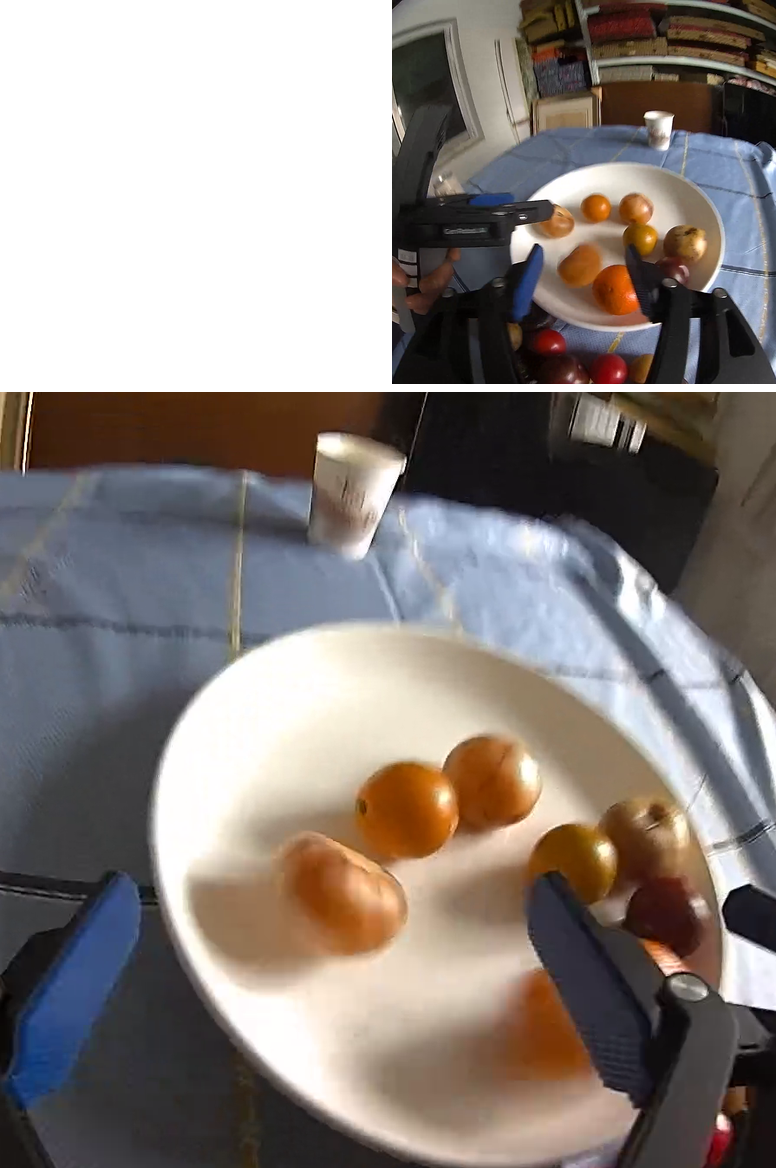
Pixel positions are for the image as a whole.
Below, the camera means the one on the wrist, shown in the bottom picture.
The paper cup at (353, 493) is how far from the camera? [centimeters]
38.0cm

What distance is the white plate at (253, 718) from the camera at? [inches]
8.9in

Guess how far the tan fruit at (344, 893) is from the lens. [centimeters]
15.4cm

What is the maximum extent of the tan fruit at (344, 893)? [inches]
1.8in

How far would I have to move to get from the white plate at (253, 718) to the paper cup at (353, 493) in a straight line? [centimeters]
24.1cm

